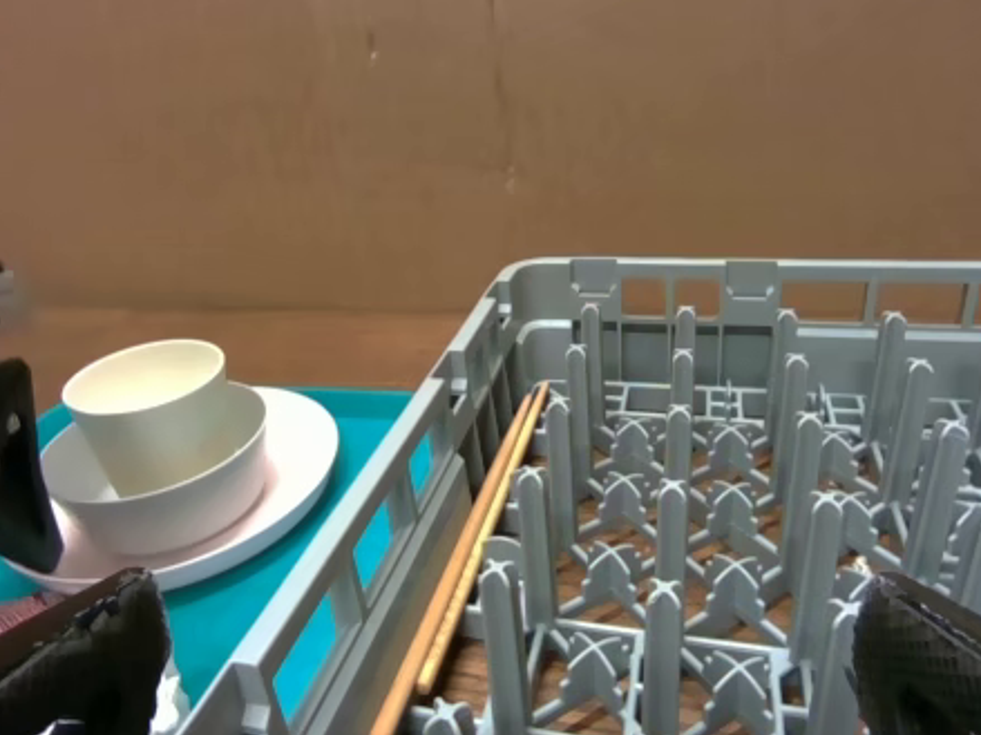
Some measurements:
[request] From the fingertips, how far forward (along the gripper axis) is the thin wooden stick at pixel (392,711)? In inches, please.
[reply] 4.3
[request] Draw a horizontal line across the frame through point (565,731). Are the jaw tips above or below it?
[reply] above
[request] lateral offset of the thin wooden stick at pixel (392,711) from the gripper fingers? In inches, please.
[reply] left: 1.7
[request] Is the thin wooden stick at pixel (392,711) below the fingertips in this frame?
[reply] yes
